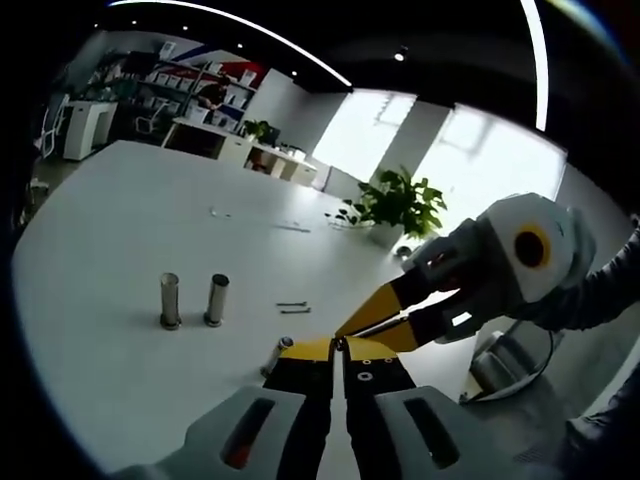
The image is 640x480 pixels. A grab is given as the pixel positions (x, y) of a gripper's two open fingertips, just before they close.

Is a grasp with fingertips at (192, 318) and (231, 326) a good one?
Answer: No

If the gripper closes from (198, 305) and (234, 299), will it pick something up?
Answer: Yes

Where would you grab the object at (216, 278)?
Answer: [[198, 295], [233, 305]]

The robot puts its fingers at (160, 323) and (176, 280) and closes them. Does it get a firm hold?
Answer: Yes

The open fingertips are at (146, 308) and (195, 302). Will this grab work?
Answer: Yes

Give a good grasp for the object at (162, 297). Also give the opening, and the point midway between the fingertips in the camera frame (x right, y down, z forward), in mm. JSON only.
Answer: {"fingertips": [[151, 299], [188, 302]], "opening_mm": 42, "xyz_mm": [-164, 56, 160]}

